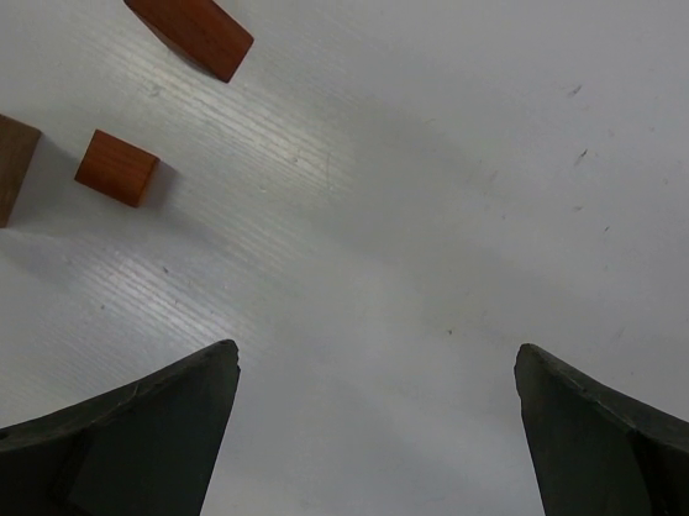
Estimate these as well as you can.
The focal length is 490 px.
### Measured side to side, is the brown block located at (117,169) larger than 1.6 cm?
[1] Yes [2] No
1

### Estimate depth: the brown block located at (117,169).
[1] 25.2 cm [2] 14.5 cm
1

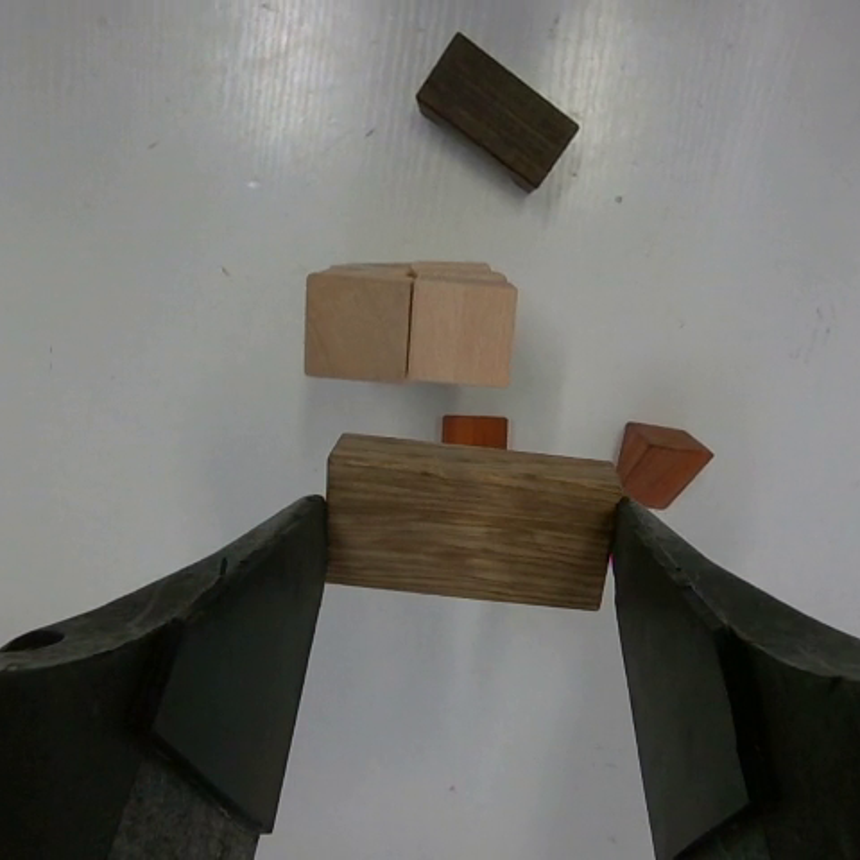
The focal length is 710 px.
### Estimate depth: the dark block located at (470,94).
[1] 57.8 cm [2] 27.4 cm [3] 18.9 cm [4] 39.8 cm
2

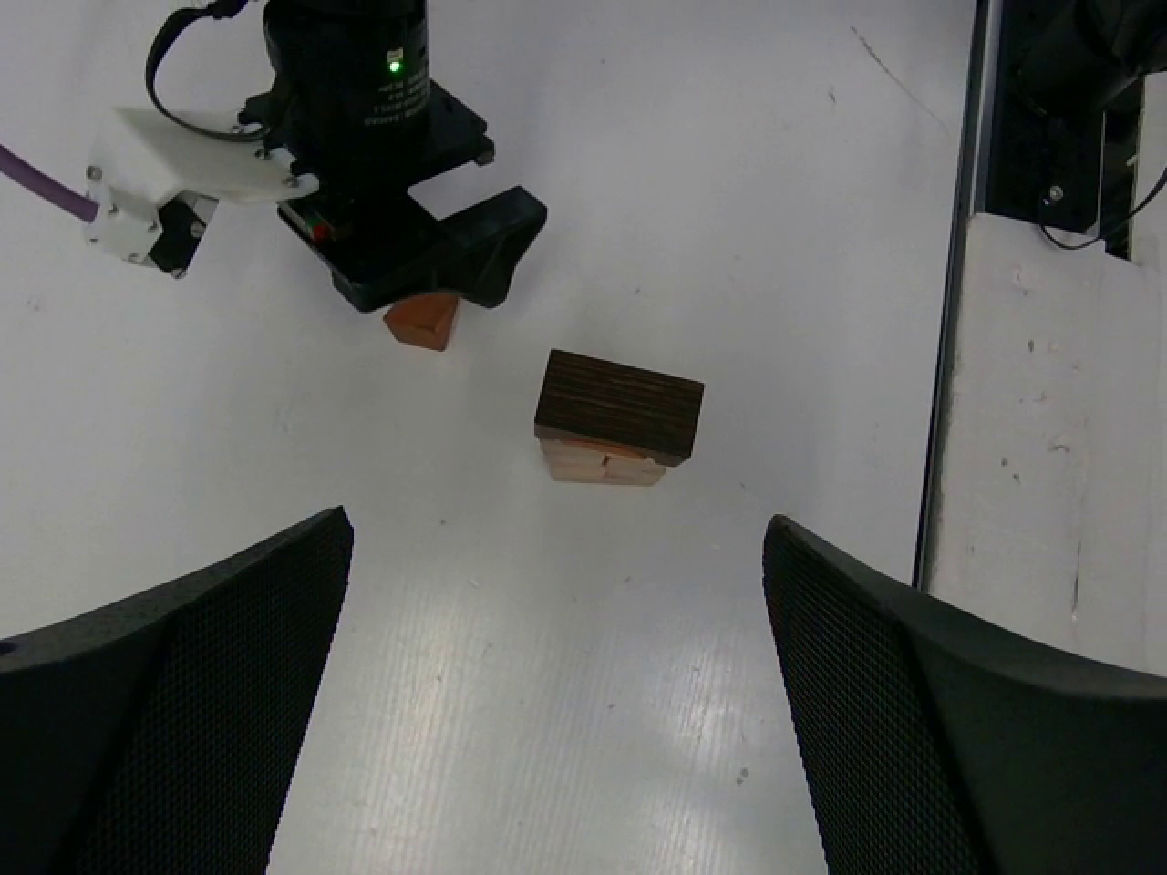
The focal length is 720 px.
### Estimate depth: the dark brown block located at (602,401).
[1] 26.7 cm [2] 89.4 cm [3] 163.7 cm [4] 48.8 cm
1

